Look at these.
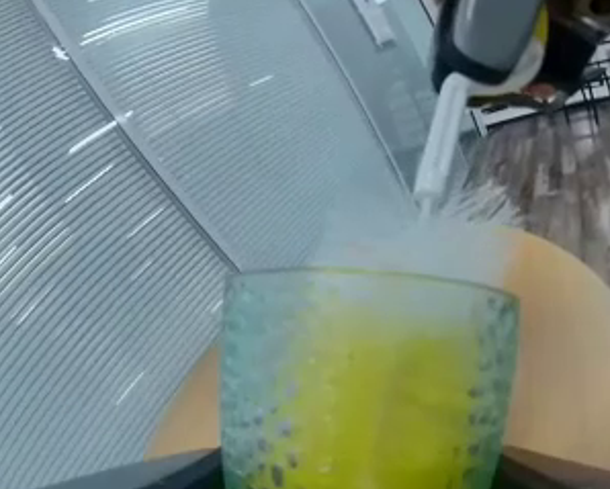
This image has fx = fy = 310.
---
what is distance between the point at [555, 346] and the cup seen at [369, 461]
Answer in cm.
35.5
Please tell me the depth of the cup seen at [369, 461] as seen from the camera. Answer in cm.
5.4
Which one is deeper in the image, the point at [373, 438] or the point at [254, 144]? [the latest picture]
point at [254, 144]
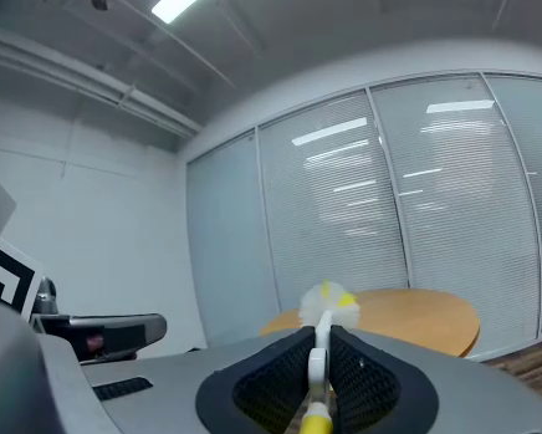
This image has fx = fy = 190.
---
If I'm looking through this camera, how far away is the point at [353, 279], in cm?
117.2
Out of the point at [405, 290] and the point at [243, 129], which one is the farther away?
point at [243, 129]
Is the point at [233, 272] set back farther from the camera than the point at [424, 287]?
yes
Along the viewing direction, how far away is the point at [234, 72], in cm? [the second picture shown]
211.0
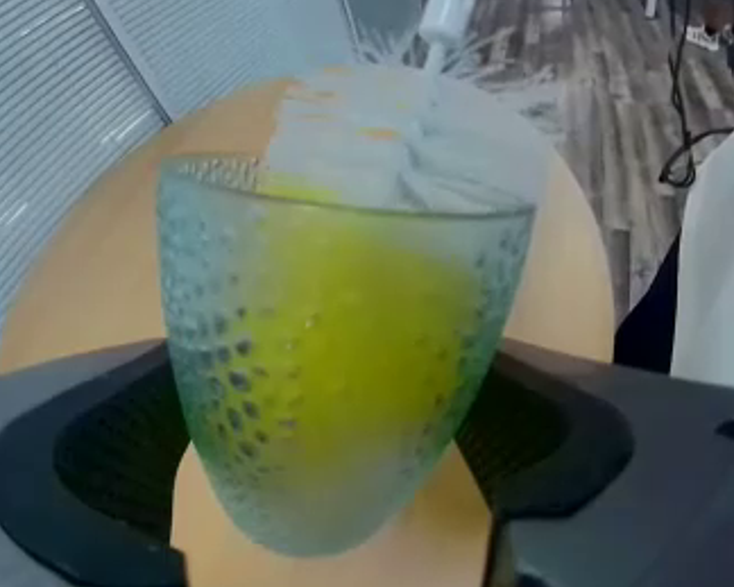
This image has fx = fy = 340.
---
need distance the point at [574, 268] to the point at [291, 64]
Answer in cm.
119.1
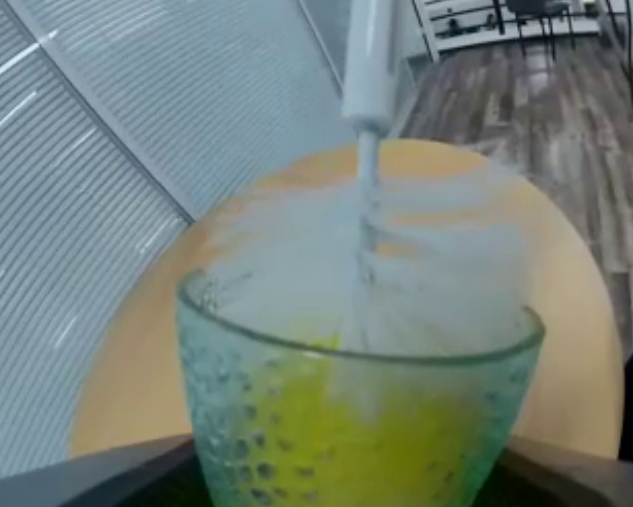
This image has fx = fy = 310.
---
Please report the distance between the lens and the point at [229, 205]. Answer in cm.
78.6
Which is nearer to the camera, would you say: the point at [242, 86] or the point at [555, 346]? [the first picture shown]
point at [555, 346]
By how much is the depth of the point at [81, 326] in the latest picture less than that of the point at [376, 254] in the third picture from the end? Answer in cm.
45.1
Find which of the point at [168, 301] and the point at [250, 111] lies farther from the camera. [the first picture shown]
point at [250, 111]
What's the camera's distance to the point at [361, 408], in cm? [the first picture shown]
5.7
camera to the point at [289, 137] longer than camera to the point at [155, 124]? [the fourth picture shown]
yes
